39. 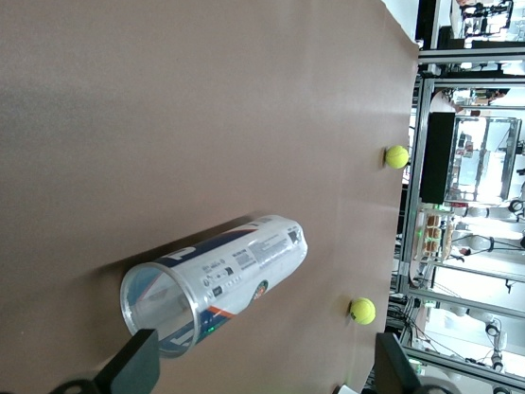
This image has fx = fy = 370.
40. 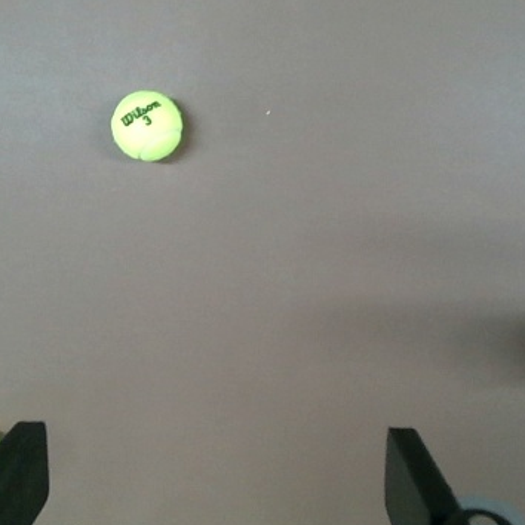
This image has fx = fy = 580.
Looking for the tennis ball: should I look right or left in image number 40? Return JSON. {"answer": "left"}
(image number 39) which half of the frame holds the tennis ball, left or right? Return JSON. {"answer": "right"}
